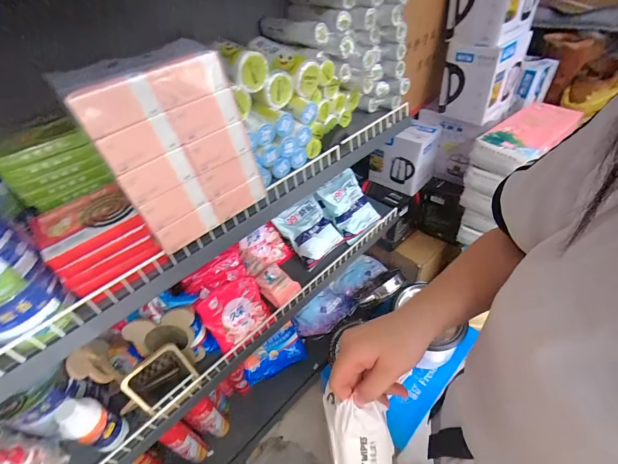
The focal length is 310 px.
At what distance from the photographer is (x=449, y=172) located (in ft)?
3.971

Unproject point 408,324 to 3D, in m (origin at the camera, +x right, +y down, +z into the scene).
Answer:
(0.103, 0.096, 0.328)

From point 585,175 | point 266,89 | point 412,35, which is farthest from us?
point 412,35

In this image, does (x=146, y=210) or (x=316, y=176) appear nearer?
(x=146, y=210)

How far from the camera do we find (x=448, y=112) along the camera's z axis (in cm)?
105.7

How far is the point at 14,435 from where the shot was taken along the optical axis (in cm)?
62.3

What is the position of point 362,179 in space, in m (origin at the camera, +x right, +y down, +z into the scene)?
(0.217, -0.212, 1.282)

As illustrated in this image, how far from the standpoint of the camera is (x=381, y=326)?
33.1 centimetres

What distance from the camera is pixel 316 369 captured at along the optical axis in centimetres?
117.7

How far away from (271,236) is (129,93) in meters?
0.644

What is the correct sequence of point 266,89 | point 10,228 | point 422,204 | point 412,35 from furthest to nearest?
1. point 422,204
2. point 412,35
3. point 266,89
4. point 10,228

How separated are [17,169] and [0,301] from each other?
228mm

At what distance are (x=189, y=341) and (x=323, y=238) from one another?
0.477 metres

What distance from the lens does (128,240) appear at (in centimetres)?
51.4

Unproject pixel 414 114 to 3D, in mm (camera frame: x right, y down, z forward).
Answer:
(374, -418, 1116)

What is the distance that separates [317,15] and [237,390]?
1160 millimetres

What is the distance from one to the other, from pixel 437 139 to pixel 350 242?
0.483 metres

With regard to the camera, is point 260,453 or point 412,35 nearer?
point 412,35

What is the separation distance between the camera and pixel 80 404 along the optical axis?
61.1 centimetres

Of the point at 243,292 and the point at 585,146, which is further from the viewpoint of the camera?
the point at 243,292

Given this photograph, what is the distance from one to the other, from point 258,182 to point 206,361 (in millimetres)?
506

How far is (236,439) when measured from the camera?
42.59 inches

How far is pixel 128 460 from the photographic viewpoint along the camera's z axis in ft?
2.270
